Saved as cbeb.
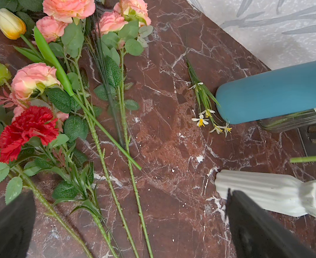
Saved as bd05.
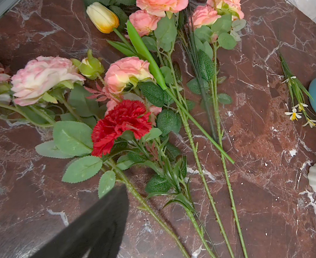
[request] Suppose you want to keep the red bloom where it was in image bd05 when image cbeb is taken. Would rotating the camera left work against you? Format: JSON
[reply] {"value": "no"}
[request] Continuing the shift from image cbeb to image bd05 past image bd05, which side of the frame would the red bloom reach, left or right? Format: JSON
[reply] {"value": "right"}
